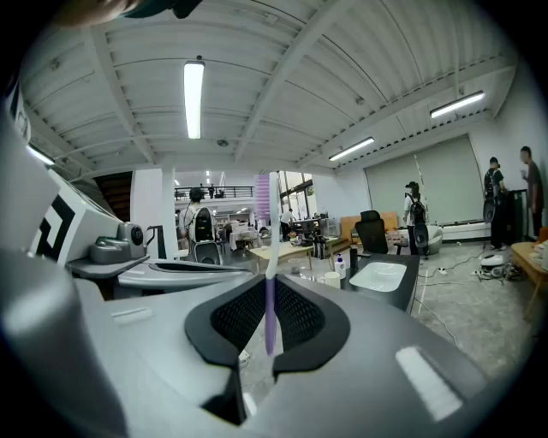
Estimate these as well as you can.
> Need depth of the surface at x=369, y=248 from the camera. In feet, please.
5.4 feet
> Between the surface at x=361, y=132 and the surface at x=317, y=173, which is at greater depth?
The surface at x=317, y=173
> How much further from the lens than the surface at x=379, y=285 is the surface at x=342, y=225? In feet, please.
12.7 feet
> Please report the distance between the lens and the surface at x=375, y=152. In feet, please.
10.8 feet
